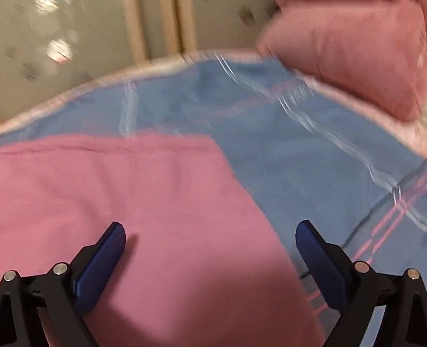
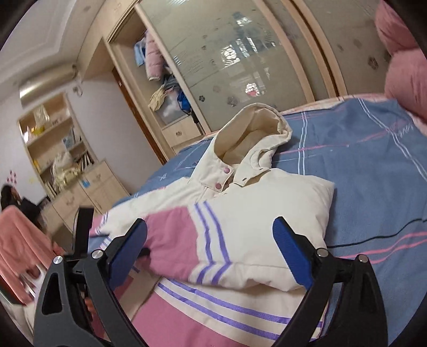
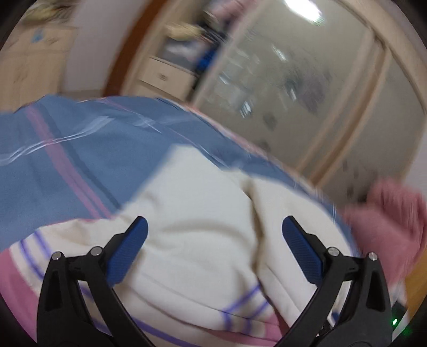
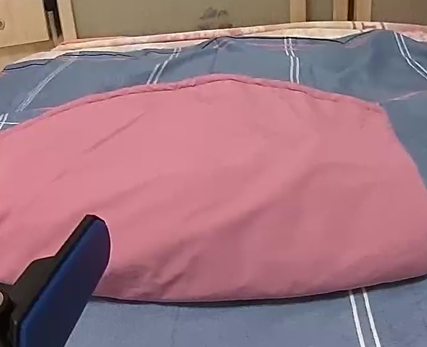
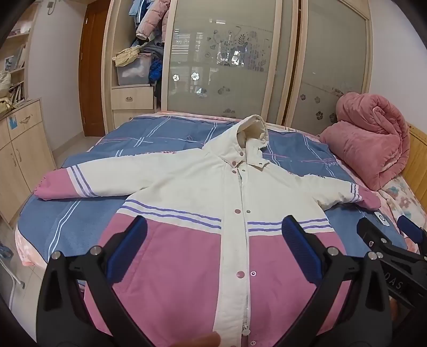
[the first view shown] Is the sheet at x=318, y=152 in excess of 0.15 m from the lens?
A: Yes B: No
A
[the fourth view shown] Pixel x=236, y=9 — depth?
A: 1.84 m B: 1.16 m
B
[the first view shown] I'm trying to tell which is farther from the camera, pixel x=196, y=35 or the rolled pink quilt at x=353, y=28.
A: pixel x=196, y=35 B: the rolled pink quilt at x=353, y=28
A
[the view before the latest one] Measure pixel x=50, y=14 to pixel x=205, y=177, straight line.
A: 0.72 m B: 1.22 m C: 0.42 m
B
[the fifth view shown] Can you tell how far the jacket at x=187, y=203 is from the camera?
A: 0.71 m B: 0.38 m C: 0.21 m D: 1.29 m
B
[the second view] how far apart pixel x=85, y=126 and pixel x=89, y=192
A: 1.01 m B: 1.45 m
A
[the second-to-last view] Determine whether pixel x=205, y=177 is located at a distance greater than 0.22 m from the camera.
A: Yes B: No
A
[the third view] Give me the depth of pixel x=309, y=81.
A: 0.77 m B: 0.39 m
A
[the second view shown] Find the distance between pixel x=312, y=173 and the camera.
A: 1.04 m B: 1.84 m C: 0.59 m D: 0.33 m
D
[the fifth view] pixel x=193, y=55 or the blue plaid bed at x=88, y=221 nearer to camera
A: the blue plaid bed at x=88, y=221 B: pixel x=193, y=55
A
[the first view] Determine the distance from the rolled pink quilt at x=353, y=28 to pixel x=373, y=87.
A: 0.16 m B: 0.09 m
A
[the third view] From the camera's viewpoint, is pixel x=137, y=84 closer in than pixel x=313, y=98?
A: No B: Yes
A
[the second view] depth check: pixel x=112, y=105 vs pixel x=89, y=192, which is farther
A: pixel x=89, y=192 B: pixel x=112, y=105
B
